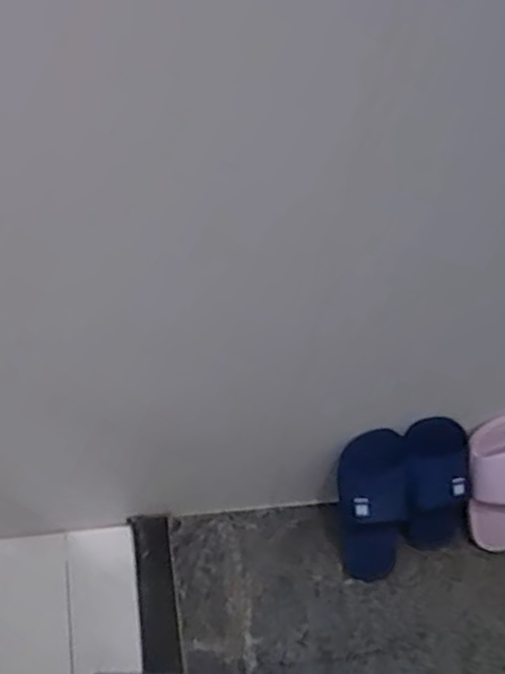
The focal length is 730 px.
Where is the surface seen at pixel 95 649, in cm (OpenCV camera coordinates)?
(-24.2, 48.7, 106.7)

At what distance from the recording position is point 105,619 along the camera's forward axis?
43.28 inches

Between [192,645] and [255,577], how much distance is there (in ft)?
0.52

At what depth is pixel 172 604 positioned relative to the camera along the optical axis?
1.13 m

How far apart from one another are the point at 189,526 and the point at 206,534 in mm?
32

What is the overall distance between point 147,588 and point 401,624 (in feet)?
1.32

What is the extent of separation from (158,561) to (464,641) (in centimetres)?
48.9

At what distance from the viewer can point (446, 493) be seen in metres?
1.15

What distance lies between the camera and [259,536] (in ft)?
4.03

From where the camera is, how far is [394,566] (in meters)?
1.20

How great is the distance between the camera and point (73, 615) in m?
1.10

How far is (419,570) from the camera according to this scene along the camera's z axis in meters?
1.21

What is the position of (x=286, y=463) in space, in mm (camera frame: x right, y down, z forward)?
(50, 208, 1184)

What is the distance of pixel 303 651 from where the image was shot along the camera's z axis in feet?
3.62

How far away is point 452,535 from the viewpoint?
1.23m

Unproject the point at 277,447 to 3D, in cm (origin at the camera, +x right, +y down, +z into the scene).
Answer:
(3.4, 17.8, 115.8)

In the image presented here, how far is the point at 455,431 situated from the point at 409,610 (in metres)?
0.29
